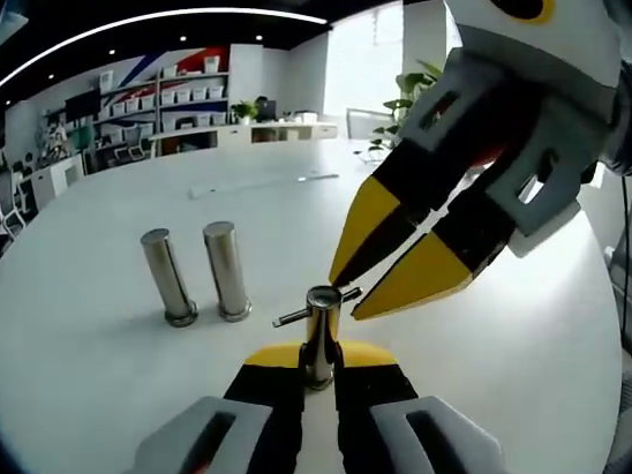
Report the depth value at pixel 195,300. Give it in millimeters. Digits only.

166

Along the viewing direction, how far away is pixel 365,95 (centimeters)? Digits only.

312.4

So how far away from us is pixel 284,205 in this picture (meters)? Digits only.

0.339

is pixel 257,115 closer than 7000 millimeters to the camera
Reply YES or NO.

YES

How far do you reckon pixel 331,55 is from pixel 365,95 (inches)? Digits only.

49.4

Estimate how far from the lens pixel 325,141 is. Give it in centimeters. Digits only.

105.6

